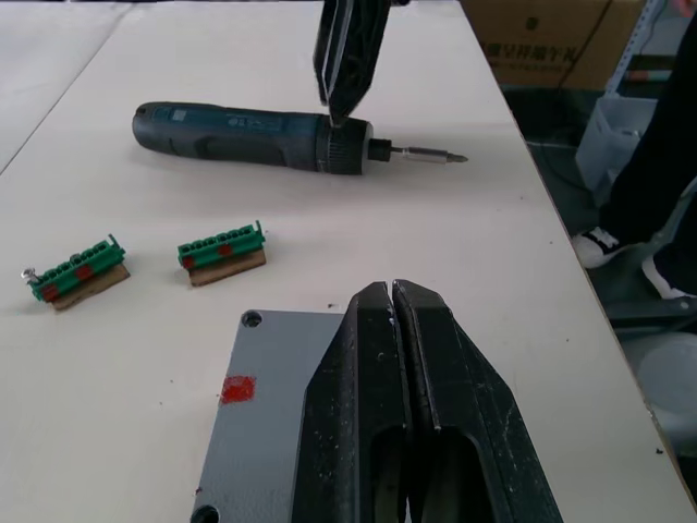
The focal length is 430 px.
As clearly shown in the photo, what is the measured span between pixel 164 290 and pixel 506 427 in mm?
224

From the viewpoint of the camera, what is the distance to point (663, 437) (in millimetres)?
193

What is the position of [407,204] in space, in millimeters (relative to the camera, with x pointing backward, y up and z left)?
(-287, 37, -39)

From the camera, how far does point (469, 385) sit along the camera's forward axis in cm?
6.4

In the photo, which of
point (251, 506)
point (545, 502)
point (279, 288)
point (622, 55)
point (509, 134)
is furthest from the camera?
point (622, 55)

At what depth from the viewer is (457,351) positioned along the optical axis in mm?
69

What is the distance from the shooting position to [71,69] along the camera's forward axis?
0.41m

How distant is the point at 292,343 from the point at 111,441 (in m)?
0.10

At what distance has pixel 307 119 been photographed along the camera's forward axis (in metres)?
0.28

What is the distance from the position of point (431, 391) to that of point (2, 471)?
21.5 centimetres

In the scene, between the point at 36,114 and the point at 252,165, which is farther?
the point at 36,114

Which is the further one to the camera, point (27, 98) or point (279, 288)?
point (27, 98)

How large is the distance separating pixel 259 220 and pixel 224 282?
0.168ft

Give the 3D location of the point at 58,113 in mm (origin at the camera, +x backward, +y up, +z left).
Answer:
(-360, 123, 248)

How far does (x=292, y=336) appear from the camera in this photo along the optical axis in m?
0.16

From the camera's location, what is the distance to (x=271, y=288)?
24.5 cm

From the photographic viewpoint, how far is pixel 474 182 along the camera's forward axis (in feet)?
0.99

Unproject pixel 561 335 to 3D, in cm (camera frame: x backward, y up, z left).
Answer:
(-22.5, -4.0, -11.2)

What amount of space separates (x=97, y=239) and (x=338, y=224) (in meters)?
0.15

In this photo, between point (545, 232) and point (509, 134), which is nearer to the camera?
point (545, 232)

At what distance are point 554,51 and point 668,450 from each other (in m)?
1.22

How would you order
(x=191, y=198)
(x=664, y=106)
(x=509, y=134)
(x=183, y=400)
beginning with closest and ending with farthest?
(x=183, y=400)
(x=191, y=198)
(x=509, y=134)
(x=664, y=106)

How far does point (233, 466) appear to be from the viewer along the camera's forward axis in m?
0.13
